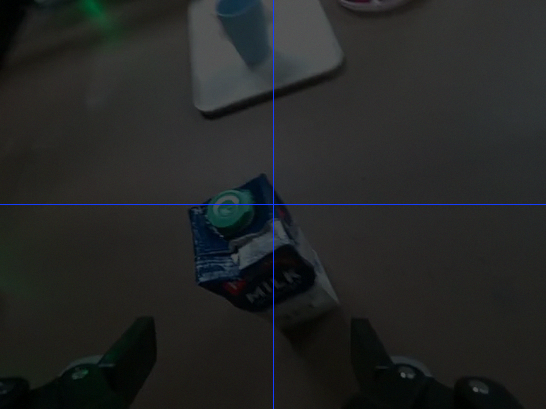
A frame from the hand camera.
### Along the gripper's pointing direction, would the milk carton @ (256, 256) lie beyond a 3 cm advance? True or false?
true

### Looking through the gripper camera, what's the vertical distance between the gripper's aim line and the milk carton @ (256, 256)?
1.7 cm up

